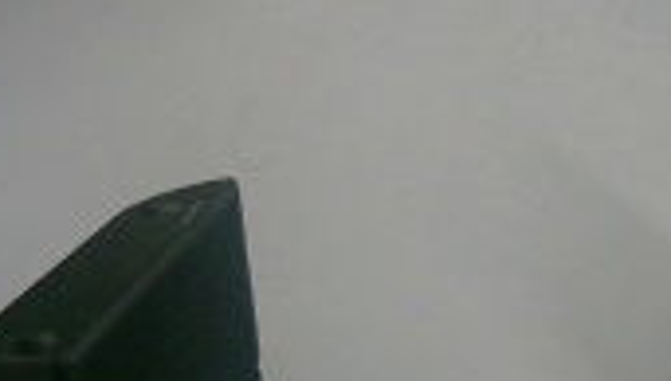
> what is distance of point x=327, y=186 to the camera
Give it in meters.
0.195 m
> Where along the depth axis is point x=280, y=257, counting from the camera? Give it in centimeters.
19.1 cm
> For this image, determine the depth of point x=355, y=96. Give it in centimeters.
20.4 cm
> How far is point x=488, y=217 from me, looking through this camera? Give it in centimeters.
17.1 cm
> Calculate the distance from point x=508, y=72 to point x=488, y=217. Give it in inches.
1.4 in
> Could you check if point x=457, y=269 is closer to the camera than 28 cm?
yes
